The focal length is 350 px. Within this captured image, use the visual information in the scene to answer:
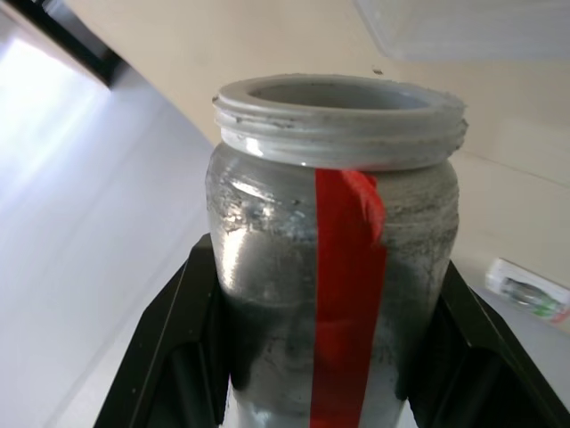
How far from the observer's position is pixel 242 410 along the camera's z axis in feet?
0.246

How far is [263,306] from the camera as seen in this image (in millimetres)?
60

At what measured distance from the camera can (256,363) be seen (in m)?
0.066

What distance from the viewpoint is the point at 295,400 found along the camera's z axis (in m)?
0.066

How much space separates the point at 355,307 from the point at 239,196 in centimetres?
2.6

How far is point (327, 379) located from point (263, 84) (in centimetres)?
5.7

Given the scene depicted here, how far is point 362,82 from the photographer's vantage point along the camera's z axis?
0.233 feet

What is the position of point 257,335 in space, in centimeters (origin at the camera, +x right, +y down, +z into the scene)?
(-0.5, 2.2, 6.3)

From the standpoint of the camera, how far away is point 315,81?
73 mm

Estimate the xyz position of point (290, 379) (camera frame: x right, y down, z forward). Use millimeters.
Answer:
(1, 30, 64)

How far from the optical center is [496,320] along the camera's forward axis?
62mm

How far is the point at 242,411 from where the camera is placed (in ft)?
0.246

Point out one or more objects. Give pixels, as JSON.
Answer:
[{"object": "red strip", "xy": [346, 268]}]

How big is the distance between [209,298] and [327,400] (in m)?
0.029

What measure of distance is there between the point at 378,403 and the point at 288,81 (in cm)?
6.6
